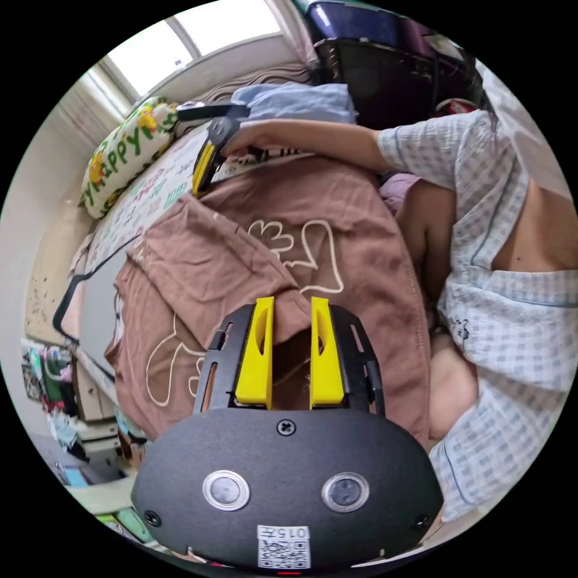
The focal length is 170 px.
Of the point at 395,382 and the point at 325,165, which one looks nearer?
the point at 395,382

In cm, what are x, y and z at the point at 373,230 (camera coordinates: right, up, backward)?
(12.8, 10.0, -23.4)

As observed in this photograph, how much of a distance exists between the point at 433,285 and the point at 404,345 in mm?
292

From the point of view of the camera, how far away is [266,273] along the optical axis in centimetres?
25.0

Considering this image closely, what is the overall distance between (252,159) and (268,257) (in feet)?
1.131

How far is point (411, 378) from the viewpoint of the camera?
0.573 ft

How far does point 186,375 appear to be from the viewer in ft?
0.831

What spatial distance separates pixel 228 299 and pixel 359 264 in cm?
20.9

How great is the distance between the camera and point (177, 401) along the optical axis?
9.36 inches

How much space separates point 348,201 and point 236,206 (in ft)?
0.735

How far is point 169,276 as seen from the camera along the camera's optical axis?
1.038 ft

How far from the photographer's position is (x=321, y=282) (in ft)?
0.775

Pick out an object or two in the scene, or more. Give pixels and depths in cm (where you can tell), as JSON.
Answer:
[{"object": "checked shirt", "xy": [500, 313]}, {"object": "brown long sleeve shirt", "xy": [337, 241], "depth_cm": 24.4}]

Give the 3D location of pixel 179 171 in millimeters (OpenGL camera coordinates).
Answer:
(-467, 514, -500)

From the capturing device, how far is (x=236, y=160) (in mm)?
394

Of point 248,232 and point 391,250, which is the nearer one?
point 391,250

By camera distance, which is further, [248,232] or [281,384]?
[248,232]

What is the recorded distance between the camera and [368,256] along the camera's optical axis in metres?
0.226
